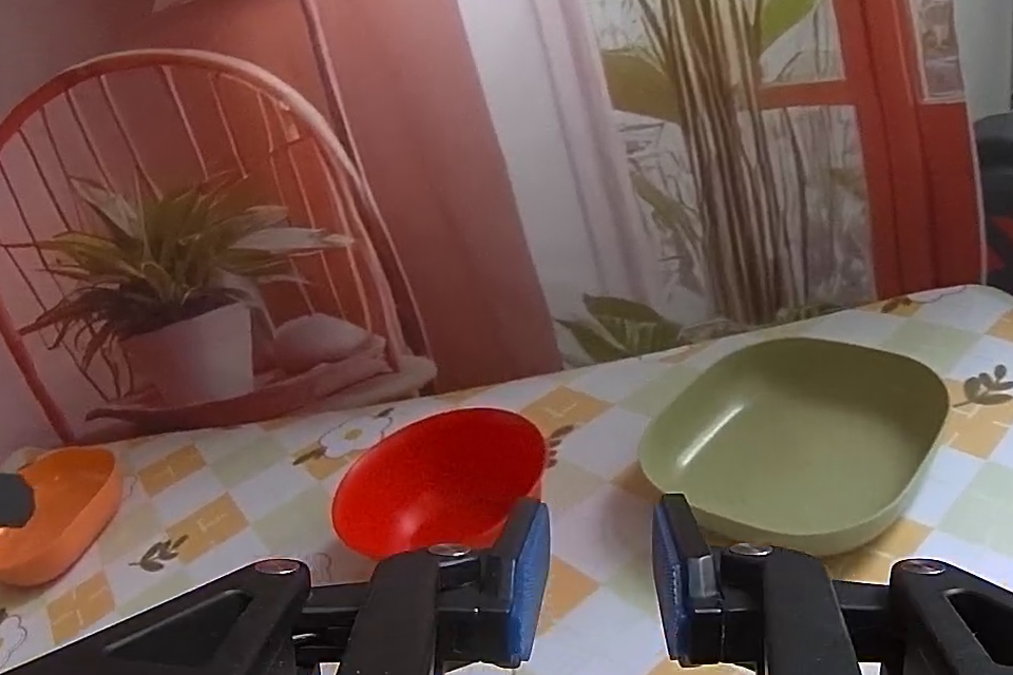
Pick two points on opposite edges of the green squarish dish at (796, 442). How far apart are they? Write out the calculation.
Actual size ≈ 14.9 cm
Opposite edges: (650, 423), (929, 463)
Size in pixels = sqrt((929 - 650)^2 + (463 - 423)^2) = 282 px
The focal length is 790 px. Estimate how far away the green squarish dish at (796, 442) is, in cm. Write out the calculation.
Distance = focal length * actual size / size in pixels = 790 * 14.9 / 282 = 41.7 cm
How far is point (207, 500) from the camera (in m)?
0.51
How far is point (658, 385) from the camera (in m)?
0.51
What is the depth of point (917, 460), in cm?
37.2
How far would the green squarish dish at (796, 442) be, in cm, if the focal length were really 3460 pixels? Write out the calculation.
Distance = focal length * actual size / size in pixels = 3460 * 14.9 / 282 = 182.8 cm
